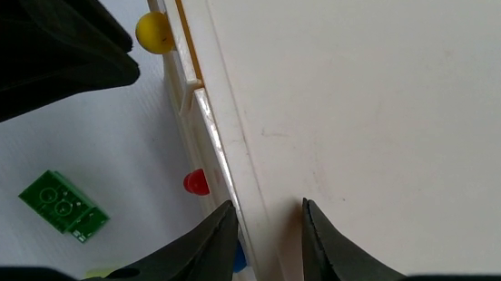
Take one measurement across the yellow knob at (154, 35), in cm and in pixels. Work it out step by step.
True size ≈ 1.8 cm
Endpoints: (147, 14), (160, 53)
Apparent size = √((160 − 147)² + (53 − 14)²) = 41 px
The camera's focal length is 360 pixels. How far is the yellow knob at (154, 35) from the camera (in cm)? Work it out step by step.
Depth = focal length × true size ÷ apparent size = 360 × 1.8 ÷ 41 = 15.8 cm
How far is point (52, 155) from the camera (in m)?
0.326
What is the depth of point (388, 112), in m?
0.159
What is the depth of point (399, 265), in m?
0.156
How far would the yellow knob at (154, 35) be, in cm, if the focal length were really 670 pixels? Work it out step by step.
Depth = focal length × true size ÷ apparent size = 670 × 1.8 ÷ 41 = 29.4 cm
